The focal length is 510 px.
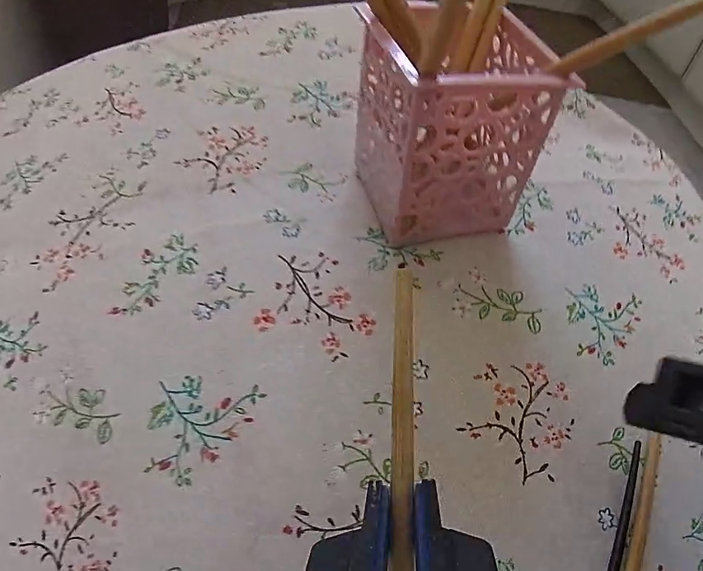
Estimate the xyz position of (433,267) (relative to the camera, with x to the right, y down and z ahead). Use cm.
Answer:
(4.0, -0.9, 25.0)

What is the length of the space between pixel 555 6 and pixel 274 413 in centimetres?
127.1

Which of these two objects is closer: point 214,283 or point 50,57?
point 214,283

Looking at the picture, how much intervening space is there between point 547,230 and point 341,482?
0.179 m

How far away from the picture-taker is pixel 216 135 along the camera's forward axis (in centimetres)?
29.7

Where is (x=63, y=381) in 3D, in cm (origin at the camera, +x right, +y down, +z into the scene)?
(-13.3, 3.8, 20.3)

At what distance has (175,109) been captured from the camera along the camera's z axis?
1.018 ft

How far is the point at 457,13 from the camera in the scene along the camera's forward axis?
0.422ft

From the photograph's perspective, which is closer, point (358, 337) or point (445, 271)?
point (358, 337)

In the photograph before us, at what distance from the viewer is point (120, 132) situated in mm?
300

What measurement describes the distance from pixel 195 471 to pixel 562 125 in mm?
326

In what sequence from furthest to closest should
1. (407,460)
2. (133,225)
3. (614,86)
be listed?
(614,86)
(133,225)
(407,460)

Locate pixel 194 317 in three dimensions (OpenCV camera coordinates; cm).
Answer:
(-7.2, 1.3, 22.6)

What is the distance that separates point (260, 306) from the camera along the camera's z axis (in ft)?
0.758

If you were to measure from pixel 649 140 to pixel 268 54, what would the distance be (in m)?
0.297

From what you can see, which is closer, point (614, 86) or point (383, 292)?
point (383, 292)

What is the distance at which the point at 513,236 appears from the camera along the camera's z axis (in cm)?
26.6

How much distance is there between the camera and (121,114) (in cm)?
31.0

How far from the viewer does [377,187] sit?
250 millimetres

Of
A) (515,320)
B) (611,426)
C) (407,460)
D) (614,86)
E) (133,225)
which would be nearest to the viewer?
(407,460)

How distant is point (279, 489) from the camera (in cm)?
18.4

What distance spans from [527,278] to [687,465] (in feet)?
0.414

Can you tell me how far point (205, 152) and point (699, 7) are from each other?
0.259 meters
